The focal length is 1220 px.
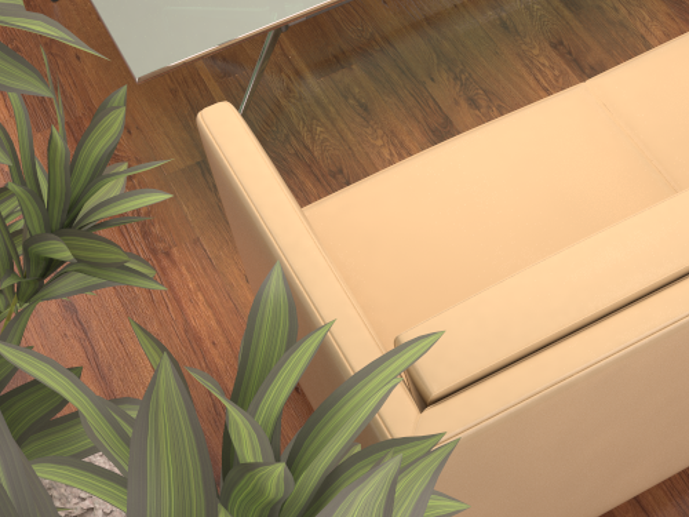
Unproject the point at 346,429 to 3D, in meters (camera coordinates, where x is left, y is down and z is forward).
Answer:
(0.00, 0.19, 1.34)

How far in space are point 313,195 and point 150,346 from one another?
6.52ft

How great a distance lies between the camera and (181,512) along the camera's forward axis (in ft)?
2.71

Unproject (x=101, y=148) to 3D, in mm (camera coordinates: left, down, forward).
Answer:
(320, -145, 1666)

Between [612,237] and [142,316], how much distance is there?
1.43 metres

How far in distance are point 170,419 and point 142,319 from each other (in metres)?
2.26

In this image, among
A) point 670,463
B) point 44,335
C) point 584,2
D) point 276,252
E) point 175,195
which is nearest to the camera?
point 276,252

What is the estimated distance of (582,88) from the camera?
2.79 meters

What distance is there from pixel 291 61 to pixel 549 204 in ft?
3.92

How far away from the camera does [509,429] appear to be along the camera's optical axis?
1.92 meters

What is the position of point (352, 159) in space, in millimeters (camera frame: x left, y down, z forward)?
(-23, -265, 3288)

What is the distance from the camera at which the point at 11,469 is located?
24.6 inches

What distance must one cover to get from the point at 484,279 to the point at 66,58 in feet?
5.53

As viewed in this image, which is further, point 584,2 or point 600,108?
point 584,2

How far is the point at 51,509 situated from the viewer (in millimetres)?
709

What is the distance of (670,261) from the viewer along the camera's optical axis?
1986 mm

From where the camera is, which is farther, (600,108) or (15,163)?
(600,108)

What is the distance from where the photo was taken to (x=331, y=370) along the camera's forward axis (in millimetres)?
2069

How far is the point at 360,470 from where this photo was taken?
51.5 inches

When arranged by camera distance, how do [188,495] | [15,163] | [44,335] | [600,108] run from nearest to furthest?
[188,495] < [15,163] < [600,108] < [44,335]

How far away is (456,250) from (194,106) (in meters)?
1.19

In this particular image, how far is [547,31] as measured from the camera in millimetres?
3486
